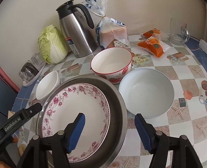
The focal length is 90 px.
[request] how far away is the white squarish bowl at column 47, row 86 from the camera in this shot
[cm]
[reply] 32.1
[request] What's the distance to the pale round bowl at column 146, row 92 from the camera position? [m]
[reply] 0.197
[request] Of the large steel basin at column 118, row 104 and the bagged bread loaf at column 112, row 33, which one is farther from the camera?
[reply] bagged bread loaf
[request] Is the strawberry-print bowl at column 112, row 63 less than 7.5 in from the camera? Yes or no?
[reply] No
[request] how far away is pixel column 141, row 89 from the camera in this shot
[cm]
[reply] 20.3
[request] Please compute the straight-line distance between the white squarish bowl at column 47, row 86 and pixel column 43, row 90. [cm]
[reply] 2.3
